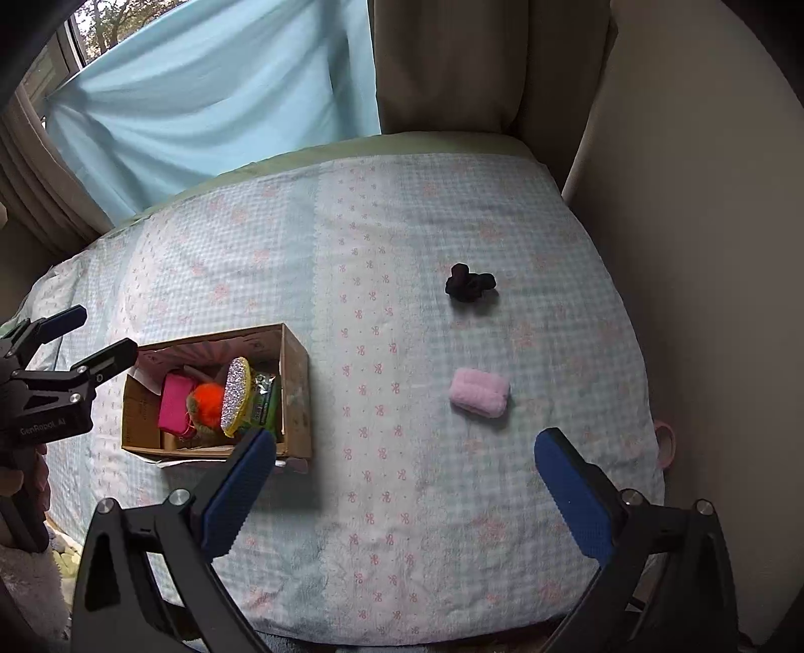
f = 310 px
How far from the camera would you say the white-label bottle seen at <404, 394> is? I can't find the white-label bottle in this picture.
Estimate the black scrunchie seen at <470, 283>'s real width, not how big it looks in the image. 0.057 m.
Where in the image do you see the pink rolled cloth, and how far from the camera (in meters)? <479, 392>, 0.383 m
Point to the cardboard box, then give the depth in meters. <297, 382>, 0.380 m
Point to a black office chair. I don't see the black office chair anywhere in the frame.
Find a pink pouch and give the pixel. <174, 402>
